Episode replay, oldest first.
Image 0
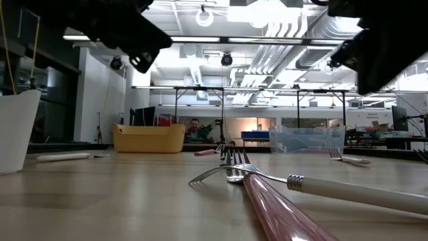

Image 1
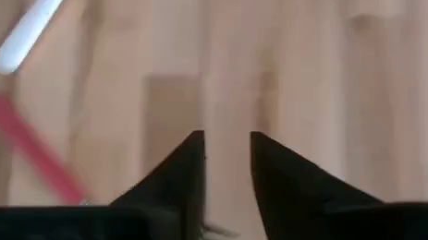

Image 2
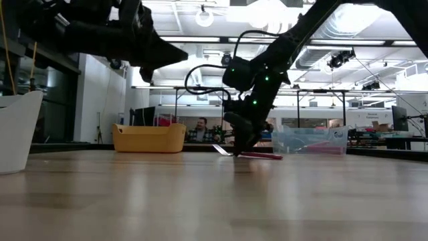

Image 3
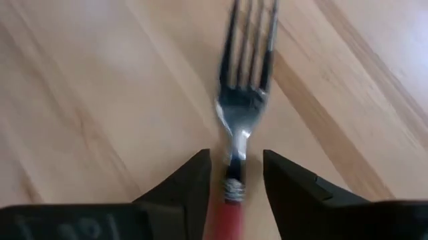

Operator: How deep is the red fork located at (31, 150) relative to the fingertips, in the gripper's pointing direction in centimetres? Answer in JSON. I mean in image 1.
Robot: {"answer_cm": 7.6}
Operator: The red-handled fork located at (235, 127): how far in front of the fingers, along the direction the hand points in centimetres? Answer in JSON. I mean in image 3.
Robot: {"answer_cm": 0.6}
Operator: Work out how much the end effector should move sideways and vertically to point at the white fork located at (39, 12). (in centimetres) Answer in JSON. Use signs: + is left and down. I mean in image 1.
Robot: {"left_cm": 12.4, "down_cm": -3.4}
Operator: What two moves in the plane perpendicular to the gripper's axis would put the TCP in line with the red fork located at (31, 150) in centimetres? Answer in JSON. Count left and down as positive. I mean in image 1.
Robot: {"left_cm": 12.5, "down_cm": 5.2}
